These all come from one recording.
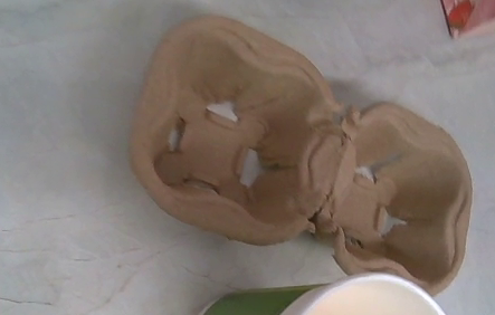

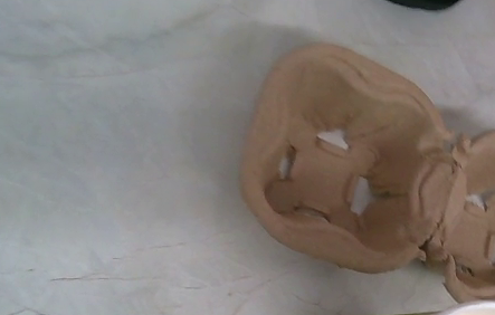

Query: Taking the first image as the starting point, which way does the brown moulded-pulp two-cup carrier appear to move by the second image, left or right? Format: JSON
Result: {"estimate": "right"}
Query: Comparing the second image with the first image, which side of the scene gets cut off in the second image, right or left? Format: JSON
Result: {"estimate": "right"}
